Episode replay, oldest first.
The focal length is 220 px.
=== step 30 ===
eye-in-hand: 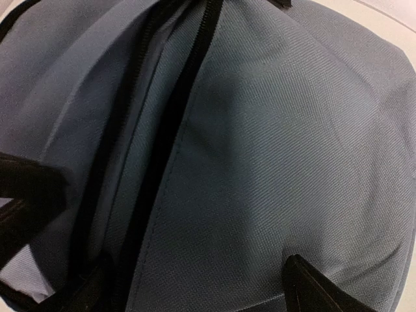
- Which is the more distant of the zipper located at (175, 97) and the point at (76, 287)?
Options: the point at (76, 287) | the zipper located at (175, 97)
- the zipper located at (175, 97)
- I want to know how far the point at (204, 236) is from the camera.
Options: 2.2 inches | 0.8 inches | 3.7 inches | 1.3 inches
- 3.7 inches
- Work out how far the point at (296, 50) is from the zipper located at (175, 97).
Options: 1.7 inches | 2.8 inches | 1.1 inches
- 2.8 inches
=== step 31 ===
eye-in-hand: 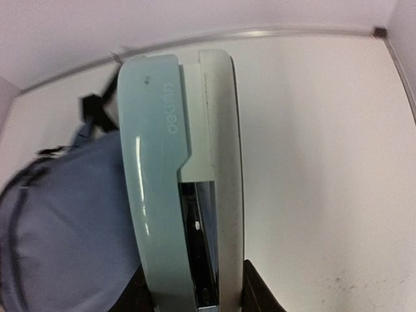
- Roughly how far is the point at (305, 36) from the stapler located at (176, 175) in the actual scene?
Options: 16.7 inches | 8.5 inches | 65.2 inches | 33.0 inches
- 16.7 inches
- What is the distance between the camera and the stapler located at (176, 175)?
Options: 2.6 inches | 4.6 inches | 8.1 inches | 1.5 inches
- 2.6 inches
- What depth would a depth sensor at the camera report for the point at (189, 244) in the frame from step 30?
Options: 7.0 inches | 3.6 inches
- 3.6 inches
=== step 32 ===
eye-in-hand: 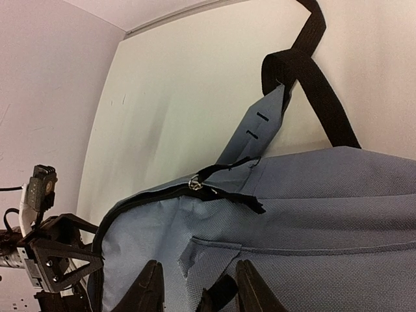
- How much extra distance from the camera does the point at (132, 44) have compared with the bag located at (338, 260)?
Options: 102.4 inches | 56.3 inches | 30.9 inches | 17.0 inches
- 17.0 inches
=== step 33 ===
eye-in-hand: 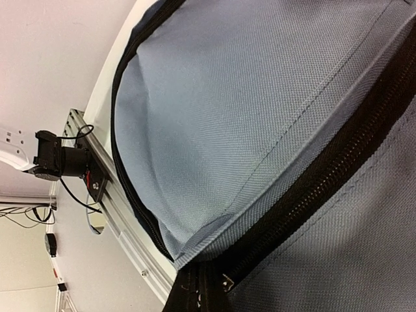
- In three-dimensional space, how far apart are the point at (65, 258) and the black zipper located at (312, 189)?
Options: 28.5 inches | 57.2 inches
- 28.5 inches
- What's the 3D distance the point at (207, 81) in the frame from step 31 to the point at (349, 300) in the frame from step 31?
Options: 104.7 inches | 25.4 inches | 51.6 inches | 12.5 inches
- 12.5 inches
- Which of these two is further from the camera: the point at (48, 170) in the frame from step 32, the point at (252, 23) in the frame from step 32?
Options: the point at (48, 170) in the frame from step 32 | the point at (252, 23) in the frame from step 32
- the point at (252, 23) in the frame from step 32
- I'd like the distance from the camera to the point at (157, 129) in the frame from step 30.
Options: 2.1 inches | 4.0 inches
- 4.0 inches
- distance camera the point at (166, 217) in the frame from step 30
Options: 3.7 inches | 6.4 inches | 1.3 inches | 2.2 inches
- 3.7 inches
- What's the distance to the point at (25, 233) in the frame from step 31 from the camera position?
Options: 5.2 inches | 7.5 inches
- 7.5 inches
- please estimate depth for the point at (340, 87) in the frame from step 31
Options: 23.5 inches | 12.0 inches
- 12.0 inches
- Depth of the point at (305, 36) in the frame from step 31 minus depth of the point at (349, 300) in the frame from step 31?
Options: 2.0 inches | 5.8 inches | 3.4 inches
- 5.8 inches
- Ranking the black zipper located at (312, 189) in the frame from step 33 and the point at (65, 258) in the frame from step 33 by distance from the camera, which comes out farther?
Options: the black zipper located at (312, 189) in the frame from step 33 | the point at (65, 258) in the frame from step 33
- the point at (65, 258) in the frame from step 33
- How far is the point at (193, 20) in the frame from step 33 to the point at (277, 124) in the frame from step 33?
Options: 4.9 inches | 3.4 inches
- 4.9 inches
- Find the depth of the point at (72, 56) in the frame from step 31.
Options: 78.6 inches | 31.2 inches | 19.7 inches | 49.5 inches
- 19.7 inches
